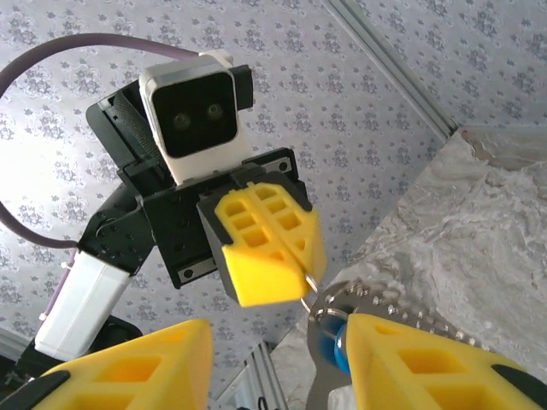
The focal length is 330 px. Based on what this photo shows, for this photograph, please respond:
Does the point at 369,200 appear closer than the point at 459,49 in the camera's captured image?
No

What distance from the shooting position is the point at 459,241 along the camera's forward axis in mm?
595

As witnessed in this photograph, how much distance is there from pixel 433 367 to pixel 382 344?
0.012 metres

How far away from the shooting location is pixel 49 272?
0.718 metres

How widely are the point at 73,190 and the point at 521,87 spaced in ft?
2.889

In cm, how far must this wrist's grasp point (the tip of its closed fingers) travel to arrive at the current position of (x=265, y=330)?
84.1

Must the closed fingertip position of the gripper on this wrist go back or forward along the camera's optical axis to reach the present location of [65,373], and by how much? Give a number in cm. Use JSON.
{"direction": "back", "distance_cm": 3.0}

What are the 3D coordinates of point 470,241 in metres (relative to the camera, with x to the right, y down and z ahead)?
(0.341, 0.063, 0.577)

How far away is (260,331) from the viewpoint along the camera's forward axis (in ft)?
2.884

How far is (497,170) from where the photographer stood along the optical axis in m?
0.626

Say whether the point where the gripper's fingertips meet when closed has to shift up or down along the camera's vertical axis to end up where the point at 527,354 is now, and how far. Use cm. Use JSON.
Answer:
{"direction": "down", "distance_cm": 15.0}

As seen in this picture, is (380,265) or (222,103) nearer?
(222,103)

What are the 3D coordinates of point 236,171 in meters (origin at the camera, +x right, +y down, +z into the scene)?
(-0.022, -0.020, 0.195)

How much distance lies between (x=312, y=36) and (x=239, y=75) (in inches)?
25.26

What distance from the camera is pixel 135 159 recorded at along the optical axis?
0.862ft

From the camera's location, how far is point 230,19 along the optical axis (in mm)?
688

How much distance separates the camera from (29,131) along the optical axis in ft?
2.126

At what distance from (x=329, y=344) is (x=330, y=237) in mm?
729

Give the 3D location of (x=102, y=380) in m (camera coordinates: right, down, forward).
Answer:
(-0.033, 0.034, 0.064)

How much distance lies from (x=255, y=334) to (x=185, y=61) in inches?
32.41

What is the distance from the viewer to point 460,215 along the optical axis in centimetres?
63.0

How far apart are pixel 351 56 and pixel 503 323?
0.607 m

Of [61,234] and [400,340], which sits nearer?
[400,340]

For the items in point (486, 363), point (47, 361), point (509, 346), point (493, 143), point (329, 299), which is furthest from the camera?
point (493, 143)

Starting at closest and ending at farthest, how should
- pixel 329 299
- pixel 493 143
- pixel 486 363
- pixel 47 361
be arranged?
pixel 486 363
pixel 329 299
pixel 47 361
pixel 493 143

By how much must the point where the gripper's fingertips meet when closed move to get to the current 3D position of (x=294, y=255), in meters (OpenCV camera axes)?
(0.008, -0.014, 0.052)

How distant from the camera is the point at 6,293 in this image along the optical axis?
70.8 cm
